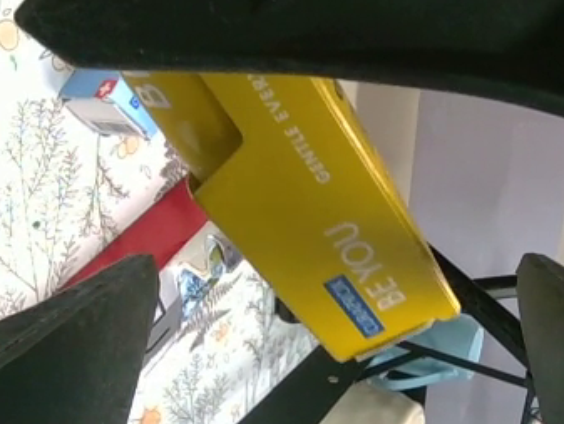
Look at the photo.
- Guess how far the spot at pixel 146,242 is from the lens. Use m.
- Estimated at 0.362 m.
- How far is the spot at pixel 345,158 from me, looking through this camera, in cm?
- 12.5 cm from the camera.
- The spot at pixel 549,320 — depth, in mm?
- Roughly 120 mm from the viewpoint.
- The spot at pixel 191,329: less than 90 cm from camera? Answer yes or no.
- yes
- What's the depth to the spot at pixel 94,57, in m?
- It's roughly 0.102 m from the lens.
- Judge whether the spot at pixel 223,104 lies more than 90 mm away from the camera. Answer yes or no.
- yes
